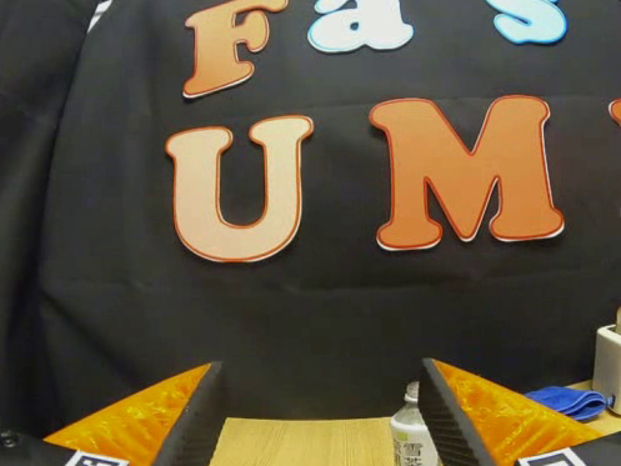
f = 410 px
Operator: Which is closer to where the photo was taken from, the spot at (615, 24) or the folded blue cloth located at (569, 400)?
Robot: folded blue cloth located at (569, 400)
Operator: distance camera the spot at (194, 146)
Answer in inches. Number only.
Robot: 32
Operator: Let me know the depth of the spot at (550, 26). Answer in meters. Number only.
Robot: 0.69
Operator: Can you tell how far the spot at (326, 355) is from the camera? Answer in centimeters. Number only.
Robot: 72
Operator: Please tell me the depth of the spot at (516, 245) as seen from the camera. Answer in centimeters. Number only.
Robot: 67
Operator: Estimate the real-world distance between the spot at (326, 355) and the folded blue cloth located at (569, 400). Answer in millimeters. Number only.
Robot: 462
